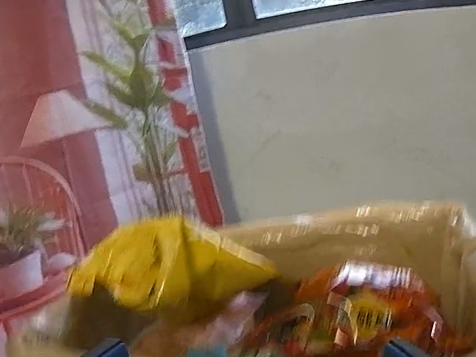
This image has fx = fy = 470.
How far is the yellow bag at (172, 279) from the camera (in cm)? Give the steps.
Real span: about 6.4 cm
Endpoints: (163, 316), (187, 222)
Span in the image = sqrt((187 - 163)^2 + (316 - 222)^2) = 97 px
Depth = focal length * real span / span in the image = 470 * 6.4 / 97 = 31.0 cm
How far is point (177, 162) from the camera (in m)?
1.366
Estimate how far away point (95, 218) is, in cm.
117.6
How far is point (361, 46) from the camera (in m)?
1.407
